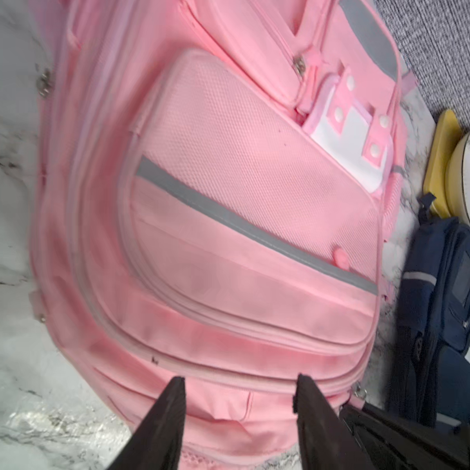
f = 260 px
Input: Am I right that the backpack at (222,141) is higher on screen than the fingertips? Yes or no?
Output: Yes.
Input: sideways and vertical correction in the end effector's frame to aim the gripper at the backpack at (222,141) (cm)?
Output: You'd move 0.6 cm to the left and 6.6 cm up.
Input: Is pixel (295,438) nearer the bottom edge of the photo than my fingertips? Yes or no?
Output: Yes.
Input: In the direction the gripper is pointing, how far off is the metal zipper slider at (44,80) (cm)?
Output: Approximately 13.3 cm.
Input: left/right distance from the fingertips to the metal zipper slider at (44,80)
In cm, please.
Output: It comes to 12.2 cm to the left.
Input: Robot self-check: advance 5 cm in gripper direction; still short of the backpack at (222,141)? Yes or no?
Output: yes
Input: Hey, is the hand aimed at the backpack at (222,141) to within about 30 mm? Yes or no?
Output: no
